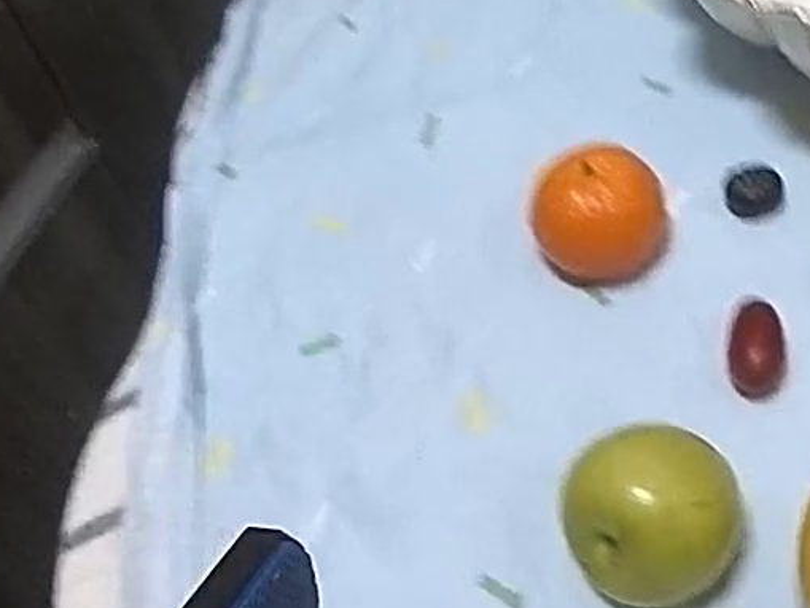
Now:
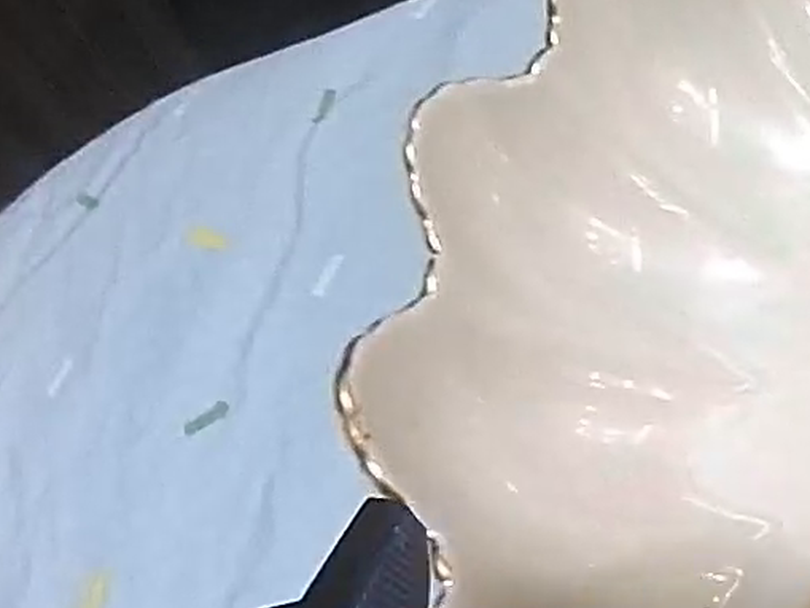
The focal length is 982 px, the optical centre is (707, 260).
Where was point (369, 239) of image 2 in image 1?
out of view
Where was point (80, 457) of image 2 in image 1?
[431, 2]
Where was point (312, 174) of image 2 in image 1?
out of view
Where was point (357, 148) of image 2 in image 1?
out of view
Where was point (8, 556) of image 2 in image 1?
[375, 42]
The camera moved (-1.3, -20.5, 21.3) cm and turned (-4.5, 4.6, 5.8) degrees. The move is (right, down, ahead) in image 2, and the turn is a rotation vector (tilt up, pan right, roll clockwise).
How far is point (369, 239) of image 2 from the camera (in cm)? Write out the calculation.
Same point in image 1: out of view, so can't triangulate
Depth ≈ 26.7 cm
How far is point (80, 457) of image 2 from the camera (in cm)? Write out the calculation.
Same point in image 1: (431, 2)
Lens distortion: too large to triangulate
Depth ≈ 23.3 cm
